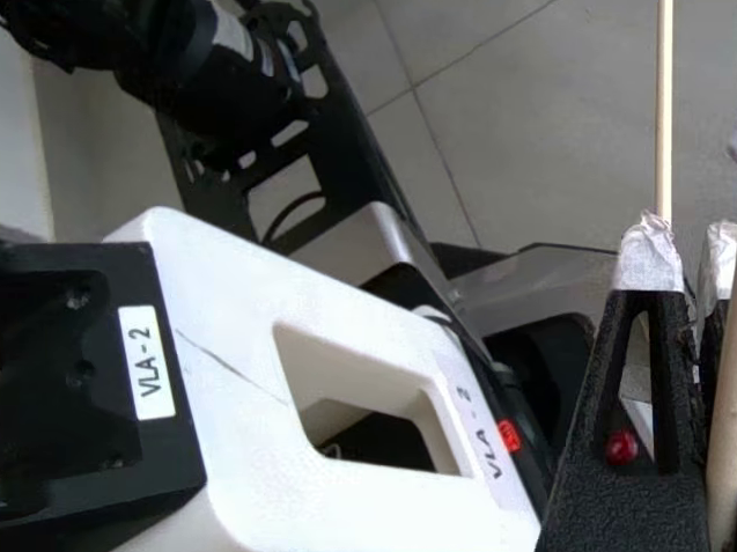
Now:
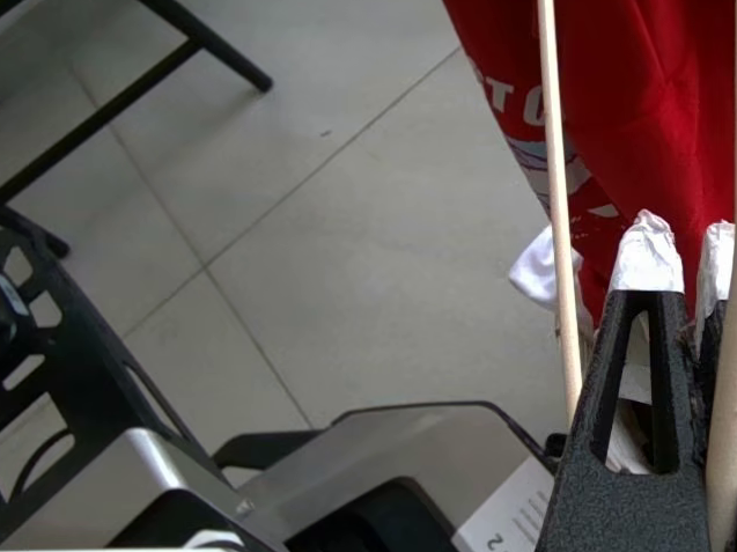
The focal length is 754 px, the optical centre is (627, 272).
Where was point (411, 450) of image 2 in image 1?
[587, 292]
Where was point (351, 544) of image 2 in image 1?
[519, 363]
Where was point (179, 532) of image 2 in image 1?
[407, 300]
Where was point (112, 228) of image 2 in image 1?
[338, 36]
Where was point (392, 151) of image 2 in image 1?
[607, 8]
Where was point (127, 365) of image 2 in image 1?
[373, 146]
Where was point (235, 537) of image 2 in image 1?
[448, 319]
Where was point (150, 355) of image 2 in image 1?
hidden
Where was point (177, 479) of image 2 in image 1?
[407, 255]
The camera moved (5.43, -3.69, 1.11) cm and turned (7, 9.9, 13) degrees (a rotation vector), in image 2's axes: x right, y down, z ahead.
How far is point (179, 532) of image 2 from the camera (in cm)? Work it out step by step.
Match in image 1: (407, 300)
Lens distortion: small
Corrected for the turn = (407, 300) rotated by (-7, -9.9, -13) degrees = (277, 467)
Parallax in x = 277 − 179 = 98 px
Pixels from centre = 277 − 627 = -350 px
Depth = (focal length × move right − pixels from centre × move ahead) / parallax = (754 × 5.43 − (-350) × 1.11) / 98 = (4094.22 − (-388.5)) / 98 = 4482.72 / 98 = 45.7 cm
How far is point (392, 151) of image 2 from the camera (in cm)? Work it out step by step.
Match in image 1: (607, 8)
Lens distortion: small
Corrected for the turn = (607, 8) rotated by (-7, -9.9, -13) degrees = (430, 127)
Parallax in x = 430 − 392 = 38 px
Pixels from centre = 430 − 627 = -197 px
Depth = (focal length × move right − pixels from centre × move ahead) / parallax = (754 × 5.43 − (-197) × 1.11) / 38 = (4094.22 − (-218.67)) / 38 = 4312.89 / 38 = 113.5 cm
